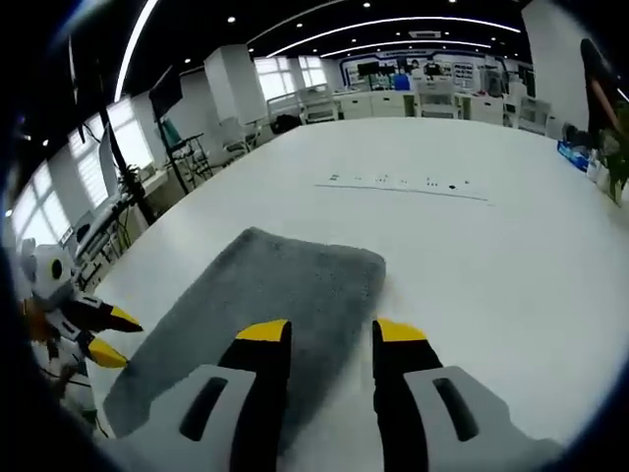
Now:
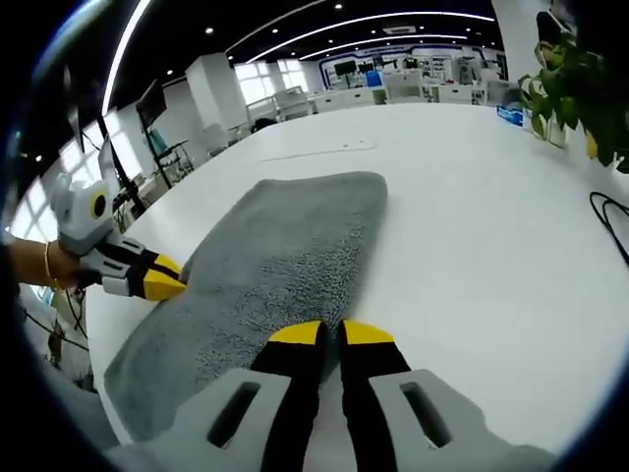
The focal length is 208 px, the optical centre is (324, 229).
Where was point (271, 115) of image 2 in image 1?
[294, 112]
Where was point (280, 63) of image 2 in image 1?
[301, 59]
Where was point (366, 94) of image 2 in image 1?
[395, 99]
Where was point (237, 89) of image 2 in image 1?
[256, 83]
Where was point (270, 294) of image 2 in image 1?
out of view
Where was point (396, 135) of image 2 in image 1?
[494, 176]
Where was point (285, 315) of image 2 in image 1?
out of view
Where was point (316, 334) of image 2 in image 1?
on the gripper
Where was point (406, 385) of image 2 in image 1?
on the gripper
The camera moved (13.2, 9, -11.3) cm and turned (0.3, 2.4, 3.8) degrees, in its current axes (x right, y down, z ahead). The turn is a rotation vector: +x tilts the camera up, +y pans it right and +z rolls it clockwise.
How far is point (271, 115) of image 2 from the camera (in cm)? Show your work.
Match in image 1: (294, 112)
Lens distortion: too large to triangulate
Depth ≈ 271.6 cm
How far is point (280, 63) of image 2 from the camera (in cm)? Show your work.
Match in image 1: (301, 59)
Lens distortion: too large to triangulate
Depth ≈ 481.8 cm
